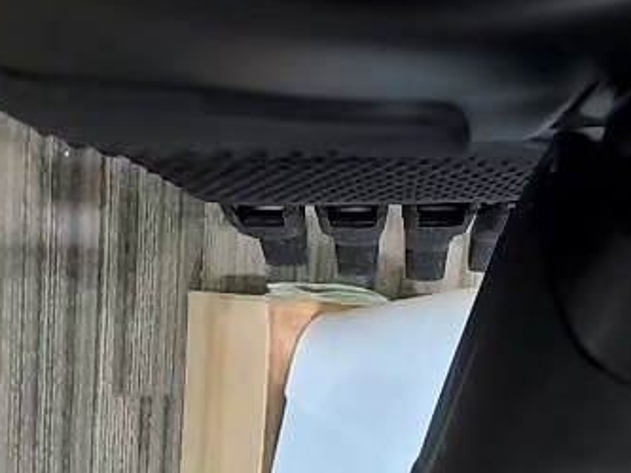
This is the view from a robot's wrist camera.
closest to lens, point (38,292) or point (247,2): point (247,2)
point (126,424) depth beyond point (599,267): 0.51 m
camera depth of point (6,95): 0.06 m
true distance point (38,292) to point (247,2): 0.55 m
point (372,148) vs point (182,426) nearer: point (372,148)
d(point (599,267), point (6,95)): 0.06 m
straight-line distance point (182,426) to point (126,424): 0.05 m
